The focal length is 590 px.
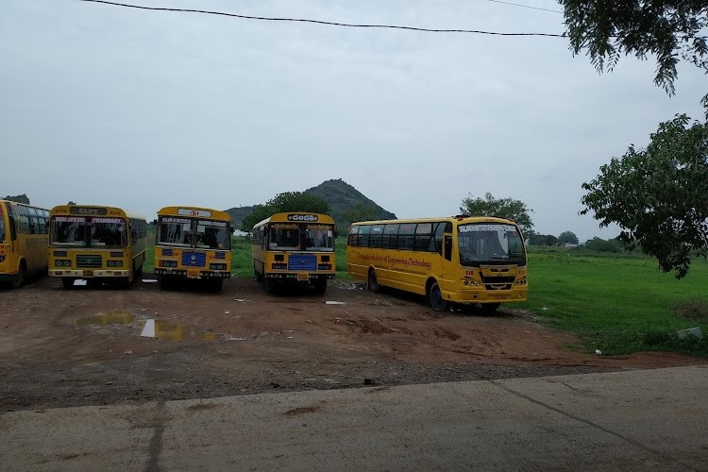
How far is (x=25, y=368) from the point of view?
867cm

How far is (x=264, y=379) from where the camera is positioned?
27.3ft

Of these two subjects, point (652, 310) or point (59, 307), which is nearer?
point (59, 307)

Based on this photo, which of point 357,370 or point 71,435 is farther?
point 357,370

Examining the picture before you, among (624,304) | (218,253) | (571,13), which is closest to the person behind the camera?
(571,13)

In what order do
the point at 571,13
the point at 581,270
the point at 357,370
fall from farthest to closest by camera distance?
the point at 581,270
the point at 357,370
the point at 571,13

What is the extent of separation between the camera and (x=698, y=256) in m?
12.0

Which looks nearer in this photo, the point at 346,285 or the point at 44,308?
the point at 44,308

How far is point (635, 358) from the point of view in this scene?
11.3m

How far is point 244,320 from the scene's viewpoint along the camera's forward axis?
46.3 feet

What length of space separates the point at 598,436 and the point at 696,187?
7.01 m

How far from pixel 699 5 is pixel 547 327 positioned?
36.5ft

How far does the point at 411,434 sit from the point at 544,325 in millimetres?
11933

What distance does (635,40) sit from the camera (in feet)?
22.8

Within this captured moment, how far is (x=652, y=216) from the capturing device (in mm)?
11523

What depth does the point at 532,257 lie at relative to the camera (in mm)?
61781

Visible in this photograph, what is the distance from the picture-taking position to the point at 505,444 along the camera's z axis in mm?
5512

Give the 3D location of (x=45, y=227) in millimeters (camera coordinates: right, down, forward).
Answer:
(-12397, -361, 23625)

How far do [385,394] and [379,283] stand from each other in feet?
51.8

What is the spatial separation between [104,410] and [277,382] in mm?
2393

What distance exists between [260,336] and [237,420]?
637 centimetres

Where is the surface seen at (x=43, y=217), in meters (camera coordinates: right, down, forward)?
(-12.33, -0.73, 23.36)

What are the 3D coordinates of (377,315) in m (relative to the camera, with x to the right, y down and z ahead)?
(0.64, 2.22, 16.38)
